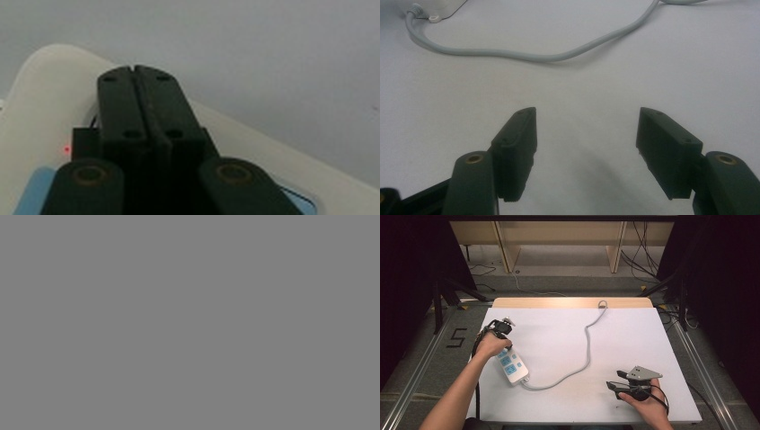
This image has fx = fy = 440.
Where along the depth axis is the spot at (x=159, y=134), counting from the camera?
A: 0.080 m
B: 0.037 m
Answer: A
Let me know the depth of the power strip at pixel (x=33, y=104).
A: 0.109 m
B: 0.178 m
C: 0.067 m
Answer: A
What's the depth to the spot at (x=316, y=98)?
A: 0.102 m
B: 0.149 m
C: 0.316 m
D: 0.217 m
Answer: B
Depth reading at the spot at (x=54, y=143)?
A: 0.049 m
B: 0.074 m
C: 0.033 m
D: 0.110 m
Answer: D
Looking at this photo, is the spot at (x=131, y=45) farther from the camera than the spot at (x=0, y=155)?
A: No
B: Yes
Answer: B
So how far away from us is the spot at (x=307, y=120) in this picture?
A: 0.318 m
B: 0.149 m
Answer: B
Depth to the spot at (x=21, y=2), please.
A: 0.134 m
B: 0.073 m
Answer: A
